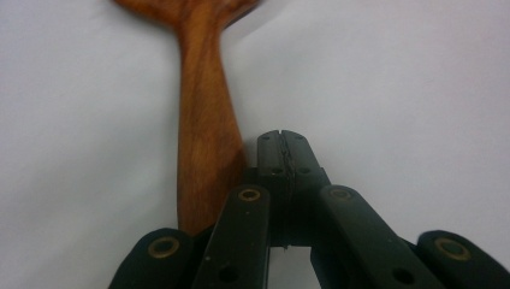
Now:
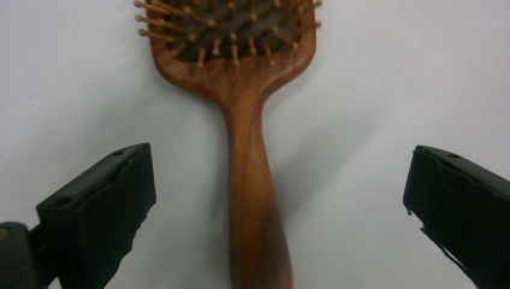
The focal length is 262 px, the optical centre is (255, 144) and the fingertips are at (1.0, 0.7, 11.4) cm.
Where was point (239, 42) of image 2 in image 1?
out of view
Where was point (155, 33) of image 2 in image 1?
out of view
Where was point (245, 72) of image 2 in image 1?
out of view
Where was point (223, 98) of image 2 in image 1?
[173, 14]
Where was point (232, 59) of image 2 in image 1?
out of view
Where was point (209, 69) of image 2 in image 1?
out of view
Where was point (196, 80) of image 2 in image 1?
[144, 0]
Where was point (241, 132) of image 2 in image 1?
[194, 47]
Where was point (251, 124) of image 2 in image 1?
[206, 39]
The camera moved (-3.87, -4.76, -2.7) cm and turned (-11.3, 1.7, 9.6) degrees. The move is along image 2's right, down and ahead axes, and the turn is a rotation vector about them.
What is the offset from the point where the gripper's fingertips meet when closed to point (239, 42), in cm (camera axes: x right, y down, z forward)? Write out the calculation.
Match in image 1: out of view, so can't triangulate
Depth by eye: about 12.0 cm
Right of the camera = (x - centre x) * depth / focal length = (239 - 255) * 12.0 / 262 = -0.7 cm
Down from the camera = (y - centre y) * depth / focal length = (42 - 144) * 12.0 / 262 = -4.7 cm
Offset = (right, down, depth) - fingertips = (-0.7, -4.7, 12.0) - (1.0, 0.7, 11.4) = (-1.7, -5.4, 0.6) cm
Between the fingers? no
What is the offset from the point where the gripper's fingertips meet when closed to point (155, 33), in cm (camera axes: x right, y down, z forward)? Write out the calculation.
Match in image 1: out of view, so can't triangulate
Depth by eye: about 11.9 cm
Right of the camera = (x - centre x) * depth / focal length = (155 - 255) * 11.9 / 262 = -4.5 cm
Down from the camera = (y - centre y) * depth / focal length = (33 - 144) * 11.9 / 262 = -5.0 cm
Offset = (right, down, depth) - fingertips = (-4.5, -5.0, 11.9) - (1.0, 0.7, 11.4) = (-5.5, -5.7, 0.5) cm
Between the fingers? no
